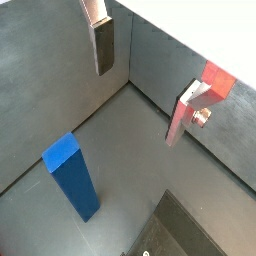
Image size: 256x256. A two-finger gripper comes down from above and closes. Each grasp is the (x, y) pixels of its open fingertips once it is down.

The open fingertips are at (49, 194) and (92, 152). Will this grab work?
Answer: Yes

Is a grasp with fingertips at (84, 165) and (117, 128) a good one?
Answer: No

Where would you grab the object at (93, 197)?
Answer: [[59, 219], [75, 130]]

